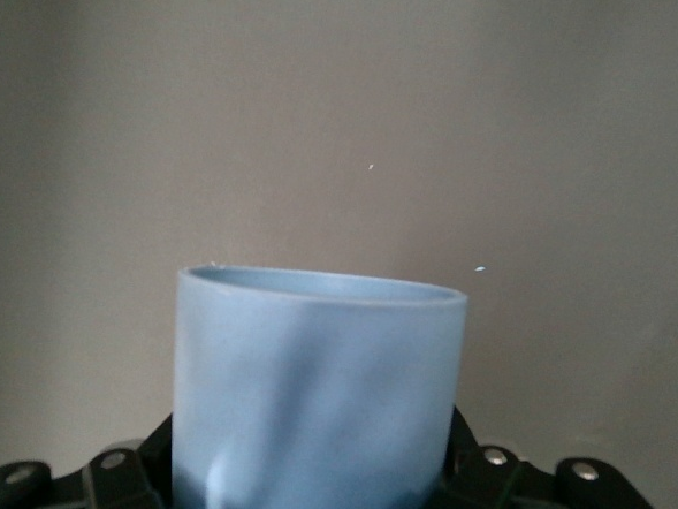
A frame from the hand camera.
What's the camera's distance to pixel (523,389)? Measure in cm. 51.9cm or so.
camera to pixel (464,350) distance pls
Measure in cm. Looks like 50.5cm.
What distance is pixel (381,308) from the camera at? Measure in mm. 92mm or so.
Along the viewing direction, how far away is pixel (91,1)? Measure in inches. That's 15.6in.
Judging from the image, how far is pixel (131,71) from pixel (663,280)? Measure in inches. Best guess: 22.2in.
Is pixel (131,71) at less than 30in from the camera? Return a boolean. true
